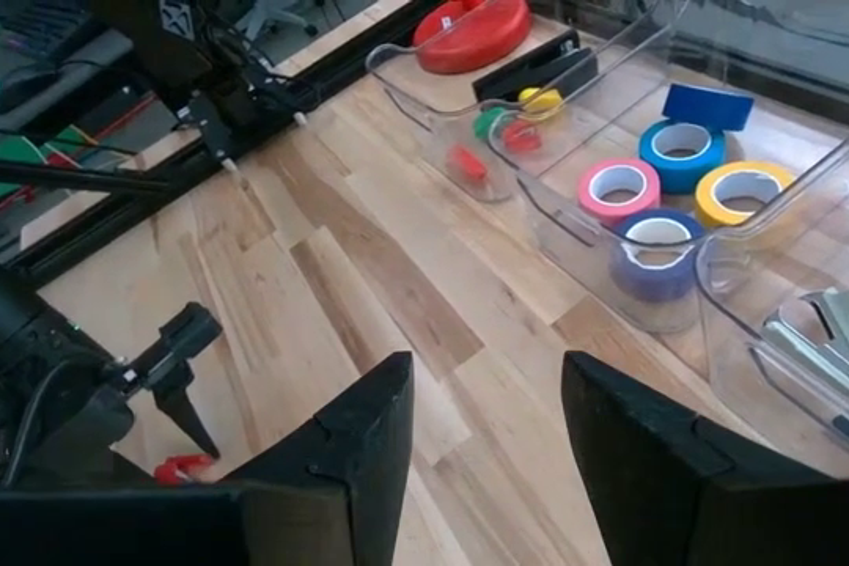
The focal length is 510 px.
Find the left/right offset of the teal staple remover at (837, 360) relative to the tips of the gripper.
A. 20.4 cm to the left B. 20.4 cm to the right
B.
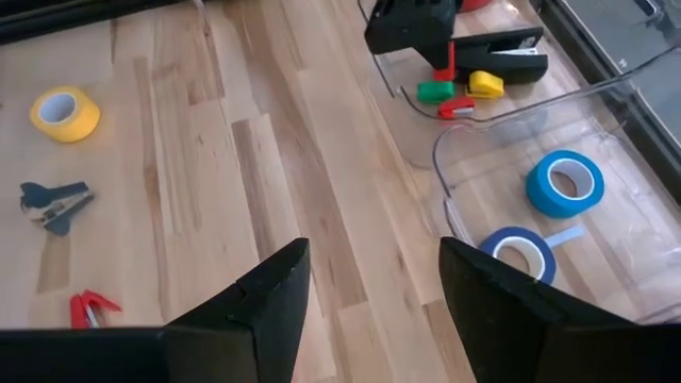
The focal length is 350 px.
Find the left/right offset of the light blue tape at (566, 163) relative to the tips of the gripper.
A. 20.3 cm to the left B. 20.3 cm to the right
B.
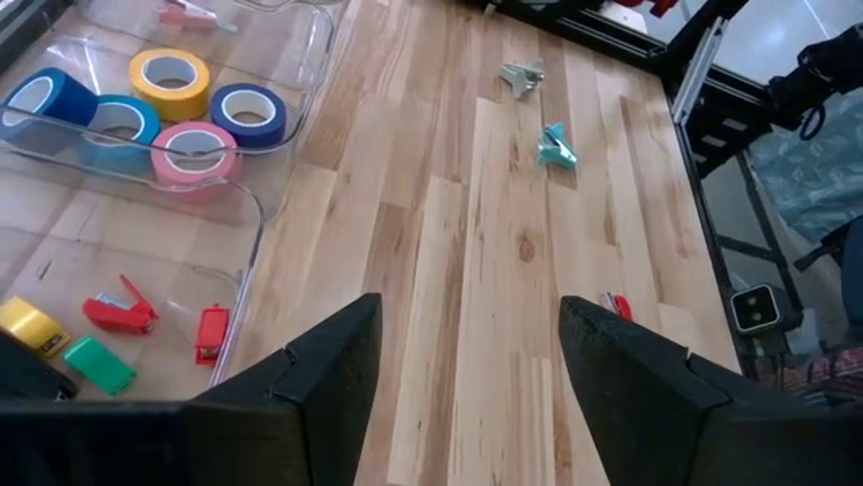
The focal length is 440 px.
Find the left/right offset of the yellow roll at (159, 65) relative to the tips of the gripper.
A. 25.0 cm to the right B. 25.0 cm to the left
B.
